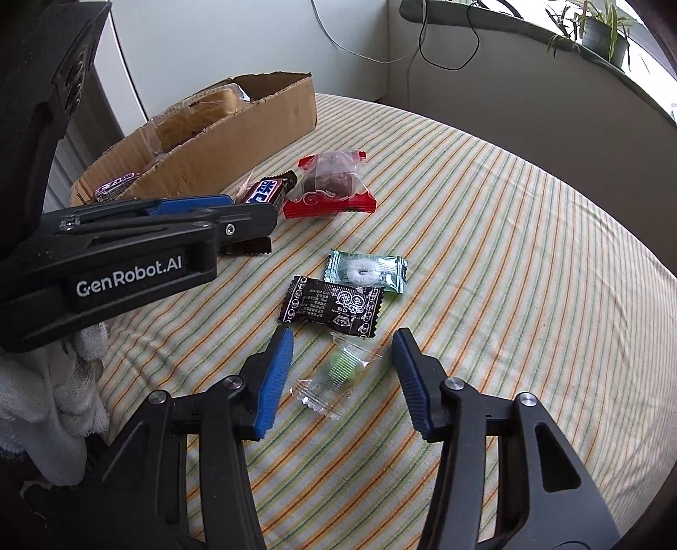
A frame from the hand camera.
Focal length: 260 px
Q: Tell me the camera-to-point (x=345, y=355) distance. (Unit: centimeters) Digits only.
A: 11.6
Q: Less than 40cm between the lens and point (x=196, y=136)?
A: Yes
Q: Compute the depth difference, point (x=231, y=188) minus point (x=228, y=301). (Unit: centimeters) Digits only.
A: 6.5
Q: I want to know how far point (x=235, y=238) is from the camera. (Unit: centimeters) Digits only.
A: 11.4
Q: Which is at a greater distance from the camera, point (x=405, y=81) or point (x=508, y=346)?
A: point (x=405, y=81)
